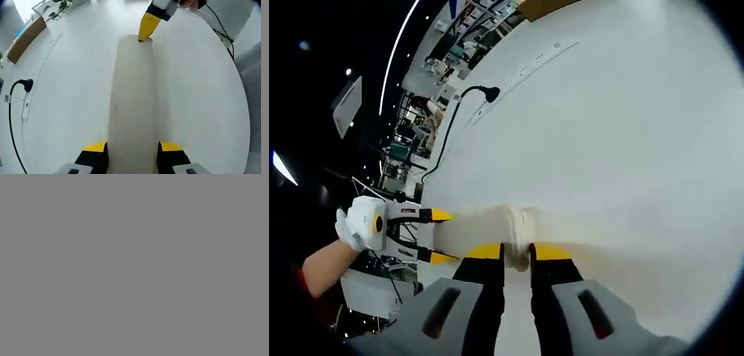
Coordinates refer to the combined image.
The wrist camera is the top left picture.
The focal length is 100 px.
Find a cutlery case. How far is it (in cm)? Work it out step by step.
Position in the image: (131, 119)
Opposite edges: (109, 116), (156, 116)
Size in the image = 156 - 109 = 47 px
Actual size ≈ 5.2 cm
Depth = focal length * actual size / size in the image = 100 * 5.2 / 47 = 11.1 cm
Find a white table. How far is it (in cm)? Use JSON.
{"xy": [69, 91], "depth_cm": 14.8}
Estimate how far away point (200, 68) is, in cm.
16.9
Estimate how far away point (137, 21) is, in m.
0.222
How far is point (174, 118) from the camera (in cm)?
13.5
